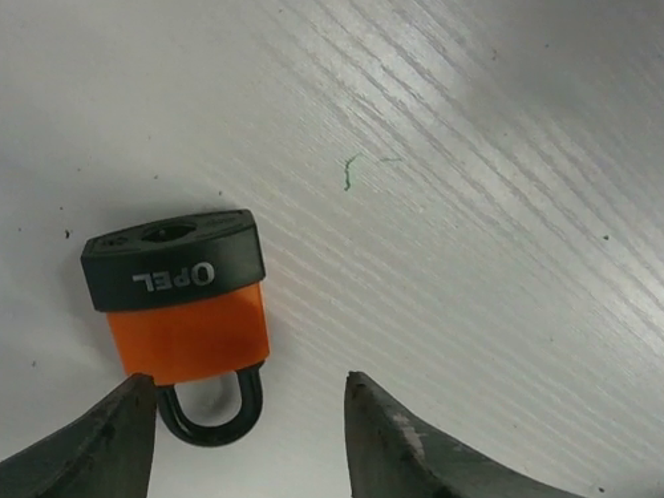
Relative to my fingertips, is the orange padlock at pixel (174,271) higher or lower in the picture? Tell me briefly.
The orange padlock at pixel (174,271) is higher in the picture.

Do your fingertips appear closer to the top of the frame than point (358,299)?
No.

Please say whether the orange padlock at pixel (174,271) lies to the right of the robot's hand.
No.

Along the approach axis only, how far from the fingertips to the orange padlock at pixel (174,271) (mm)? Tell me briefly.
Around 17 mm forward.

